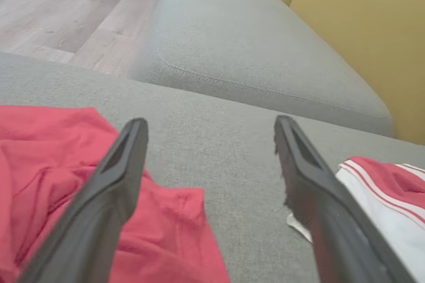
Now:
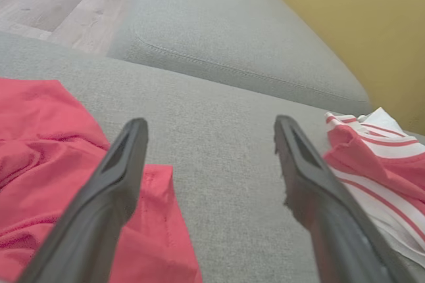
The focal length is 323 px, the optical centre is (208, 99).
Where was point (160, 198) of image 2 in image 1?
[193, 221]
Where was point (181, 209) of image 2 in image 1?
[213, 232]
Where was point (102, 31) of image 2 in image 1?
[122, 51]
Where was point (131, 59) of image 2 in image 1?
[154, 80]
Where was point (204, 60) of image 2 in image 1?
[224, 80]
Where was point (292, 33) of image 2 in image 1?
[310, 50]
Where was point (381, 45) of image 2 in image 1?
[401, 60]
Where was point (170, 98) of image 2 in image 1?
[196, 120]
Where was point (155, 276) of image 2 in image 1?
out of view
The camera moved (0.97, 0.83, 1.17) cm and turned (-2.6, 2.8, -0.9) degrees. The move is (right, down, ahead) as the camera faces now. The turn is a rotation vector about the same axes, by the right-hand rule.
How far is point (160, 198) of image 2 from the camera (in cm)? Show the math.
Same point in image 1: (193, 221)
Lens distortion: small
With the camera's turn undone = (193, 221) rotated by (2.6, -2.8, 0.9) degrees = (176, 205)
Parallax in x = 176 - 160 = 16 px
Pixels from centre = 176 - 208 = -32 px
Depth = (focal length · move right - pixels from centre · move ahead) / parallax = (323 · 0.97 - (-32) · 1.17) / 16 = (313.31 - (-37.44)) / 16 = 350.75 / 16 = 21.9 cm
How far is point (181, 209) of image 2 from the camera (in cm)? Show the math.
Same point in image 1: (213, 232)
Lens distortion: small
With the camera's turn undone = (213, 232) rotated by (2.6, -2.8, 0.9) degrees = (195, 215)
Parallax in x = 195 - 181 = 14 px
Pixels from centre = 195 - 208 = -13 px
Depth = (focal length · move right - pixels from centre · move ahead) / parallax = (323 · 0.97 - (-13) · 1.17) / 14 = (313.31 - (-15.21)) / 14 = 328.52 / 14 = 23.5 cm
